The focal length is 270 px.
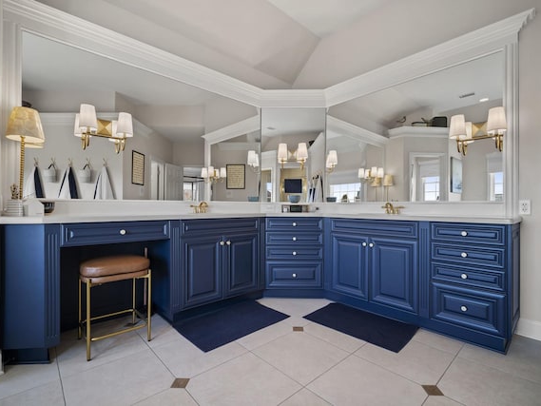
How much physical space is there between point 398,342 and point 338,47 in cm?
333

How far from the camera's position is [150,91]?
8.53 feet

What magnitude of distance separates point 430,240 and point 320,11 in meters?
2.72

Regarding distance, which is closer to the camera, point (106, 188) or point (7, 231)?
point (7, 231)

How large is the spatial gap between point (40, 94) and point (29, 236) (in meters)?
1.10

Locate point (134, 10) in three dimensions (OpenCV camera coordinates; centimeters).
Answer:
(-125, -177, 253)

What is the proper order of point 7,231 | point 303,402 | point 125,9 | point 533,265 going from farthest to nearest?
point 125,9, point 533,265, point 7,231, point 303,402

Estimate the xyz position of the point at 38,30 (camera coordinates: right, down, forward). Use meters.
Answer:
(-1.71, -1.27, 2.04)

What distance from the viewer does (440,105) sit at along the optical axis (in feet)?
8.20

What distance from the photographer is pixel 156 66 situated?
2.63 m

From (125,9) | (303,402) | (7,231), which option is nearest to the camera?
(303,402)

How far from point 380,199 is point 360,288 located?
3.27 ft

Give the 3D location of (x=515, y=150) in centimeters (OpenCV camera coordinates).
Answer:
(197, -42, 213)

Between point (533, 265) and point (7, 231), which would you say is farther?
point (533, 265)

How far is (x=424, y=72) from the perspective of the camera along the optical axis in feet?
8.52

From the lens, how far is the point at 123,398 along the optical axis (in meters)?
1.44

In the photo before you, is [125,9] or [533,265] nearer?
[533,265]

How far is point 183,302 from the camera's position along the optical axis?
2.33m

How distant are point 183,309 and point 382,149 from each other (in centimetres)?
255

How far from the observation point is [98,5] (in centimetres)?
236

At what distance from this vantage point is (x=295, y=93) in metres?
3.40

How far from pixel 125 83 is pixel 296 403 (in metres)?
2.74

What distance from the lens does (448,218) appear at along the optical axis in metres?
2.06
